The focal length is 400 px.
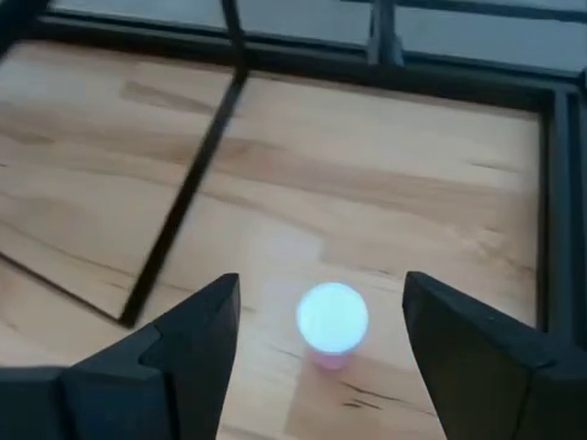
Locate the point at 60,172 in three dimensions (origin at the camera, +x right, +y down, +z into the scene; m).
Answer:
(-0.164, -0.033, 0.276)

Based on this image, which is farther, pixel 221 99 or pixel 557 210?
pixel 221 99

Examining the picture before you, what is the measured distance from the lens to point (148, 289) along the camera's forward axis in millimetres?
228

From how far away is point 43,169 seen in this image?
27.9 cm

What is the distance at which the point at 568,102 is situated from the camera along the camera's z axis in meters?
0.243

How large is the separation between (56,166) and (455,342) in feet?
0.952

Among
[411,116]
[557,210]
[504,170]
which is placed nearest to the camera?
[557,210]

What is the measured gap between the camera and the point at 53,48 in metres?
0.344

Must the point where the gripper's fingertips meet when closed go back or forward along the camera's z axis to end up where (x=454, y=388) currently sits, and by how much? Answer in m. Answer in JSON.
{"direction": "back", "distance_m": 0.029}

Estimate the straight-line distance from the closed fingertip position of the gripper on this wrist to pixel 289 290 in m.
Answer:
0.113

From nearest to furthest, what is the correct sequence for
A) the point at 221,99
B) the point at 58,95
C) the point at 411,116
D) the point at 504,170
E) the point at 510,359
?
1. the point at 510,359
2. the point at 504,170
3. the point at 411,116
4. the point at 221,99
5. the point at 58,95

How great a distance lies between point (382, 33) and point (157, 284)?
221 mm

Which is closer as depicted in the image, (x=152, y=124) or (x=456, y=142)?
(x=456, y=142)

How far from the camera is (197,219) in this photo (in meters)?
0.248

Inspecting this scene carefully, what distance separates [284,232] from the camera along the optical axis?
0.238 meters

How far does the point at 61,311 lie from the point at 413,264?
203 mm

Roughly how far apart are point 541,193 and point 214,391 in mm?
228

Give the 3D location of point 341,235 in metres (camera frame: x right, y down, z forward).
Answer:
(0.028, 0.009, 0.234)

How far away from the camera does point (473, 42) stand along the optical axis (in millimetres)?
290

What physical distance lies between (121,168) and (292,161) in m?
0.119

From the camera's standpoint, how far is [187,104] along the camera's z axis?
0.296 metres

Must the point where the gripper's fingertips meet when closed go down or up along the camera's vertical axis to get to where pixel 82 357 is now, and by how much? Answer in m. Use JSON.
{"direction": "down", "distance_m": 0.056}

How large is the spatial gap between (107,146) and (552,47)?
325 mm

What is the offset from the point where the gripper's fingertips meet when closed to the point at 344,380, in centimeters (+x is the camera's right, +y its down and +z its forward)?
(1.6, 6.0, 8.7)

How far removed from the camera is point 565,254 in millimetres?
198

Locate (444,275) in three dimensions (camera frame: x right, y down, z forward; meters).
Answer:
(0.082, 0.030, 0.217)

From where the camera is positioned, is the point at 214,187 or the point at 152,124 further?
the point at 152,124
